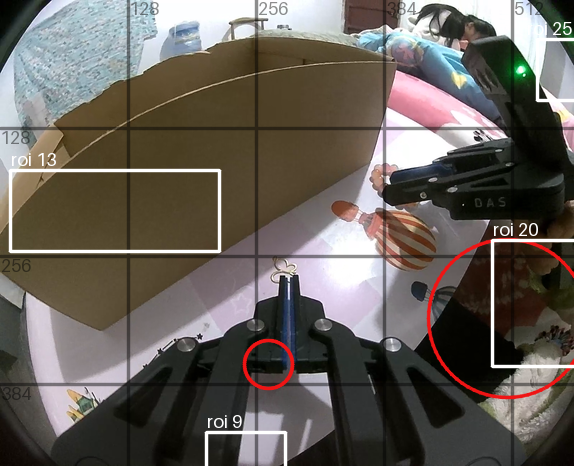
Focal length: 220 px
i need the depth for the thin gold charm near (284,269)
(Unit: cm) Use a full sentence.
The thin gold charm near (284,269) lies at roughly 14.7 centimetres from the camera.
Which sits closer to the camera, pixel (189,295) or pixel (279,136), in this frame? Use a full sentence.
Out of pixel (189,295) and pixel (279,136), closest to the camera is pixel (279,136).
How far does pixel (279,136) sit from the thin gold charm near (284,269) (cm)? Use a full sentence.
The thin gold charm near (284,269) and pixel (279,136) sit about 8.5 centimetres from each other.
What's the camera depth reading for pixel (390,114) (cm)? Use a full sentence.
The camera sees pixel (390,114) at a depth of 26.8 centimetres.
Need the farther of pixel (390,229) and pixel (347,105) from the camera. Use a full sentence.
Depth comparison of pixel (390,229) and pixel (347,105): the farther is pixel (390,229).
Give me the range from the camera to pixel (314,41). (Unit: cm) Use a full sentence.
The distance from the camera to pixel (314,41) is 15.8 centimetres.
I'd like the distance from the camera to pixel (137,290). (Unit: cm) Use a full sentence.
As far as I can tell, pixel (137,290) is 11.4 centimetres from the camera.
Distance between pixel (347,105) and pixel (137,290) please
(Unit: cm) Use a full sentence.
The distance from pixel (347,105) to pixel (137,290) is 18.4 centimetres.
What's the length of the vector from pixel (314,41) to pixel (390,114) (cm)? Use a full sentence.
The Euclidean distance from pixel (314,41) to pixel (390,114) measures 16.6 centimetres.
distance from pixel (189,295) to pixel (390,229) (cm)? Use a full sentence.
The direct distance between pixel (189,295) and pixel (390,229) works out to 15.9 centimetres.
